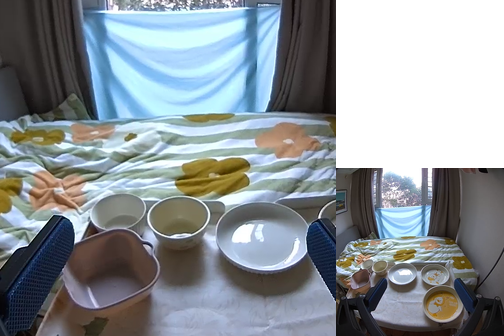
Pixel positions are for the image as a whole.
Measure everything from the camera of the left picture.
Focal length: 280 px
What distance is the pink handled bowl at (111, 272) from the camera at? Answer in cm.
43
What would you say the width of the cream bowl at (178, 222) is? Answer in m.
0.11
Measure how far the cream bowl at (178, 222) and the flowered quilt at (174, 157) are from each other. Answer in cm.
60
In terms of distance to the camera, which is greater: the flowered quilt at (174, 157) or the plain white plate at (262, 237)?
flowered quilt
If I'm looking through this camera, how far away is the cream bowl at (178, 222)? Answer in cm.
52
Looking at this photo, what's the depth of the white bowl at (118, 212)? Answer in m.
0.53
